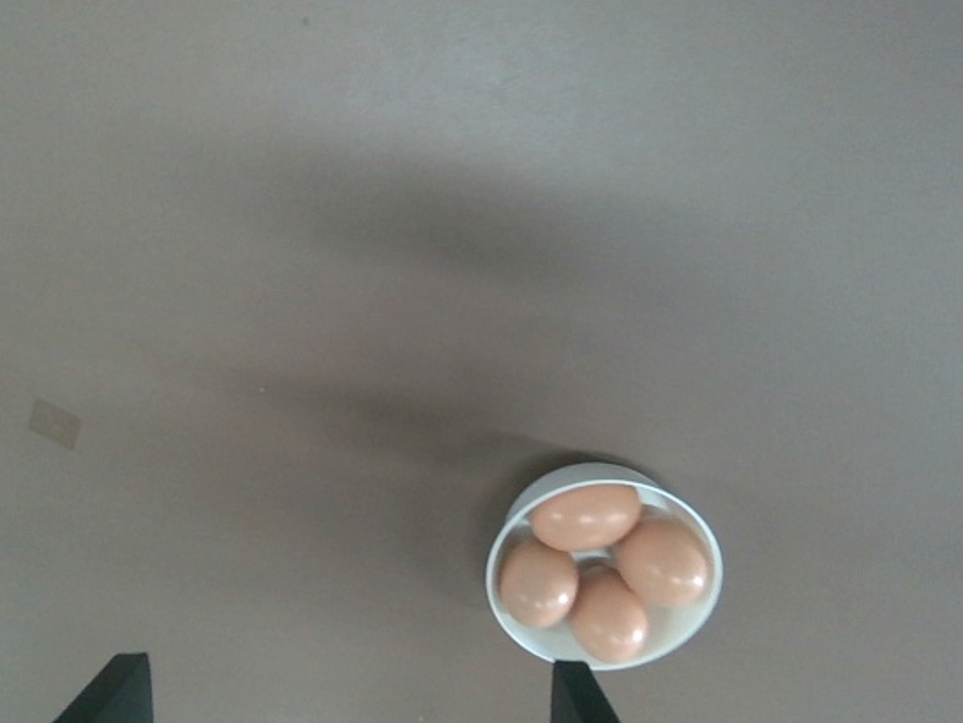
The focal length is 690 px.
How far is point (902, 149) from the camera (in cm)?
30.6
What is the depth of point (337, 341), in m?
0.365
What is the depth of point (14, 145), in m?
0.342
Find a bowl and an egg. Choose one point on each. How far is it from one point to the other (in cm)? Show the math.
Bowl: pixel (671, 625), depth ≈ 37.1 cm
Egg: pixel (537, 573), depth ≈ 36.0 cm
Offset across the image ≈ 8.2 cm
Depth offset = 37.1 - 36.0 = 1.1 cm
Straight-line distance = √(offset across the image² + depth offset²) = √(8.2² + 1.1²) = 8.3 cm
